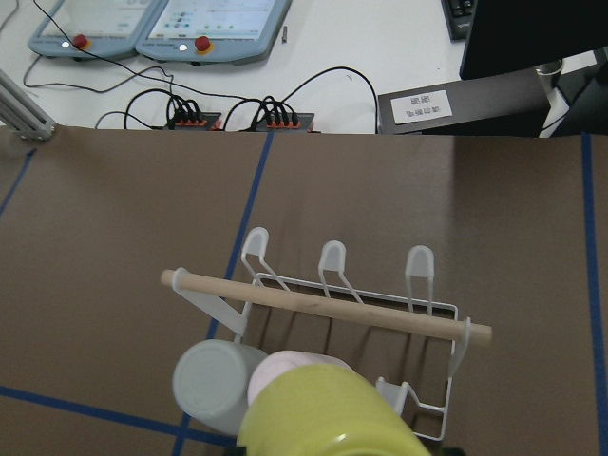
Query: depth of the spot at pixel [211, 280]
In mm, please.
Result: 347 mm
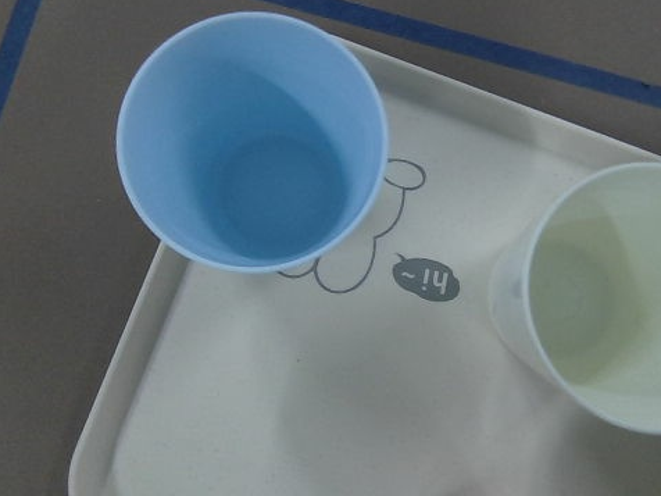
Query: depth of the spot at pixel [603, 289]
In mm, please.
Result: 260 mm
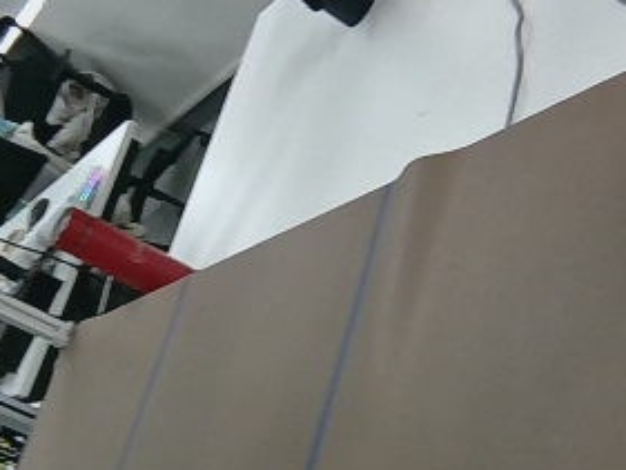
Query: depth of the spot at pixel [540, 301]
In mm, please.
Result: 679 mm
